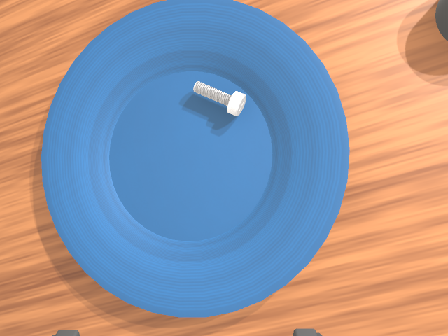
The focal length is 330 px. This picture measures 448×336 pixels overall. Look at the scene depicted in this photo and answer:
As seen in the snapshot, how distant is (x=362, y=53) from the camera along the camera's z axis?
16.2cm

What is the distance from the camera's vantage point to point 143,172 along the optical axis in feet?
0.585

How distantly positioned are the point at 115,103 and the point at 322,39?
4.48 inches

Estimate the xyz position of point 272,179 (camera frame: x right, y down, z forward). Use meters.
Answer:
(0.024, 0.006, 0.163)

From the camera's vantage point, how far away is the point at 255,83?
0.165 metres

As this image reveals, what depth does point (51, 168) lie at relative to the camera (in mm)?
179

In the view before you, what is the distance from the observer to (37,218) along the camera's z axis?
0.640 ft

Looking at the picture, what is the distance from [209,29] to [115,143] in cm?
7.9

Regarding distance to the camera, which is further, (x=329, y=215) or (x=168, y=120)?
(x=168, y=120)

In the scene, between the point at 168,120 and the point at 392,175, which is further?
the point at 168,120

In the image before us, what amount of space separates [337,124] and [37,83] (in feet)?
0.572

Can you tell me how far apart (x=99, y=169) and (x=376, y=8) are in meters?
0.164

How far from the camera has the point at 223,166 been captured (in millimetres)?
169

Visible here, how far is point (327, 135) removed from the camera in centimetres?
15.1

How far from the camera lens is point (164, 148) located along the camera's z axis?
0.579ft

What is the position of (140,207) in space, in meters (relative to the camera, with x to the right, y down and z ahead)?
(-0.045, 0.022, 0.178)
